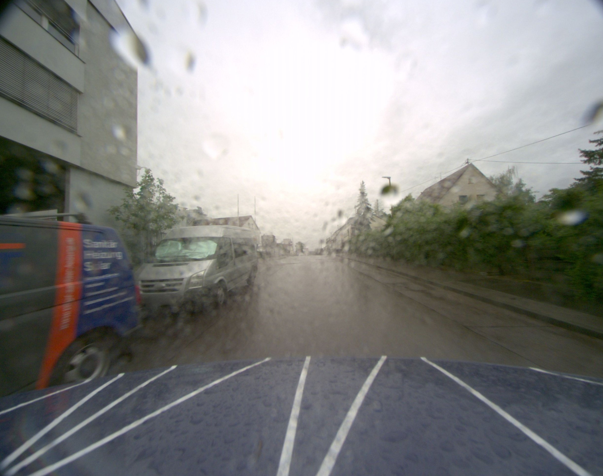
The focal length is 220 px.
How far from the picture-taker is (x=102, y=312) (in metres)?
2.64

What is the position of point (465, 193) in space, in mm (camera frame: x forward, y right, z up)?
(25743, 19292, 5265)

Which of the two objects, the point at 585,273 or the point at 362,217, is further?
the point at 362,217

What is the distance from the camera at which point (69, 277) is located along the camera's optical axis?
2384 mm

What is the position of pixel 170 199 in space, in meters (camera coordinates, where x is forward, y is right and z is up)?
(11.64, -6.59, 1.92)

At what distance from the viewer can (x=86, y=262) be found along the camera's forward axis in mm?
2610

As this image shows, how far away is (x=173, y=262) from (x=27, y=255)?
362cm

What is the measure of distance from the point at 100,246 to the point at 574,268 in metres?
9.31

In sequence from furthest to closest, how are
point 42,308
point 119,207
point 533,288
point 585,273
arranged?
point 119,207 → point 533,288 → point 585,273 → point 42,308

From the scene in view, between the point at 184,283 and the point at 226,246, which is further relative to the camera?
the point at 226,246

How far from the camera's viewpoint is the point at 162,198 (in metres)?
13.3

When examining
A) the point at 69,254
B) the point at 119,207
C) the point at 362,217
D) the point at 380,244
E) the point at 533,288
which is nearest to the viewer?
the point at 69,254

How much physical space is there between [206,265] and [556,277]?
9.64m

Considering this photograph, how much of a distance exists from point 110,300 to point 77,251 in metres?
0.65

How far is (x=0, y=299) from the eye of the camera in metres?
1.84

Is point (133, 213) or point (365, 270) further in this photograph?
point (365, 270)

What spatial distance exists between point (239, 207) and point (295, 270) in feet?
68.9

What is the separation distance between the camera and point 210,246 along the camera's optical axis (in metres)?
6.16

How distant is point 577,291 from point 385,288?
4688 millimetres

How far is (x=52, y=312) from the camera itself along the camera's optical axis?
7.03 feet

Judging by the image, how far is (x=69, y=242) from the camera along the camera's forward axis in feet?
8.24

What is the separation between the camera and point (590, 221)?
4428 millimetres

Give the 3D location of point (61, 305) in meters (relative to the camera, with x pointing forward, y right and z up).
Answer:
(2.23, -2.31, -0.66)
